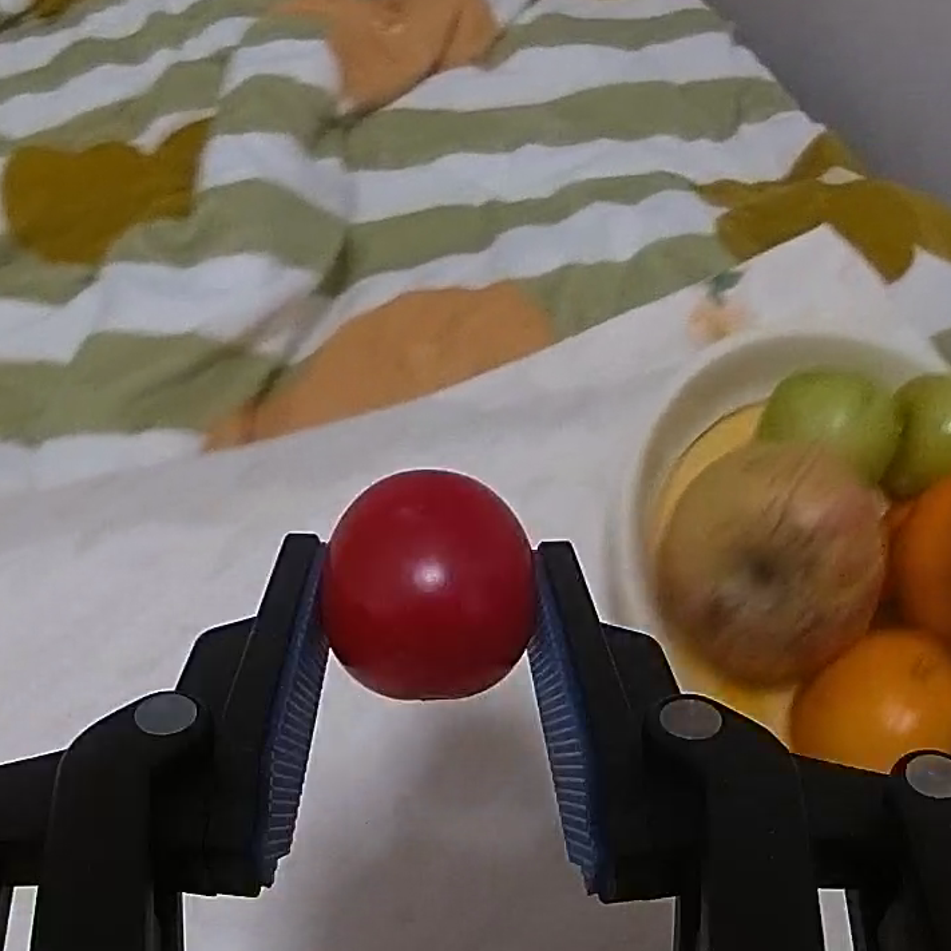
1. If the robot turned its wrist camera as little as possible so that the cream bowl @ (705,391) just slipped out of view, would it turn right or left?
[A] right
[B] left
B
2. If the cream bowl @ (705,391) were shoved to the right across the picture, would it head toward the edge or the middle?
[A] the edge
[B] the middle
A
